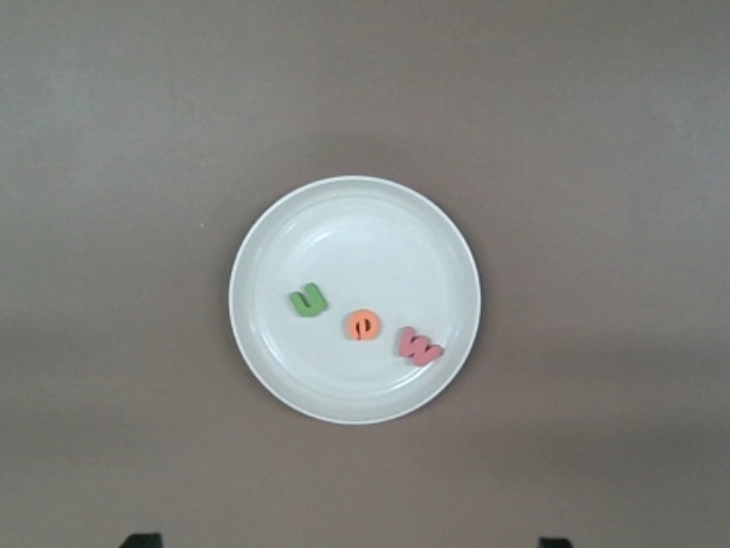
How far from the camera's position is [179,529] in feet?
1.839

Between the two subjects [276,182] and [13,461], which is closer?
[276,182]

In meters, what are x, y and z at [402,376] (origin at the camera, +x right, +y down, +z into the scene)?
(0.032, 0.086, 0.525)

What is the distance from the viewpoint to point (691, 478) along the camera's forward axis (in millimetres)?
533

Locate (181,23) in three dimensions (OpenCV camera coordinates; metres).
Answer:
(-0.143, -0.194, 0.516)

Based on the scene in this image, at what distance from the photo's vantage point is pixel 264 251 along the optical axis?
51.6 cm

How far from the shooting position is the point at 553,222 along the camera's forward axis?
51.8cm

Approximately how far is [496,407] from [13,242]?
427mm

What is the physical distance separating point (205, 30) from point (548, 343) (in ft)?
1.228

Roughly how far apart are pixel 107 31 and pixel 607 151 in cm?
40.8

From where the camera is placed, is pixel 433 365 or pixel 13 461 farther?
pixel 13 461

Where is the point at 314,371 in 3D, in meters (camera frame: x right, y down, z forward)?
(-0.042, 0.082, 0.529)

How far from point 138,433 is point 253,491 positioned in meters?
0.112

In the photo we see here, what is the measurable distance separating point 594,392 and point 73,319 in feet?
1.470

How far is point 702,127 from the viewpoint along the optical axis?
0.506 meters

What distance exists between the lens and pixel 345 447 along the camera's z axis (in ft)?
1.791

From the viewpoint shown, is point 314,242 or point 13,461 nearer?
point 314,242

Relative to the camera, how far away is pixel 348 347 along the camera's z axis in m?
0.526

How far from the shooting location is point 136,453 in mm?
555

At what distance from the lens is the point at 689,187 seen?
51.0 centimetres

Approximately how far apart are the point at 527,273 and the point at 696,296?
14.5 cm
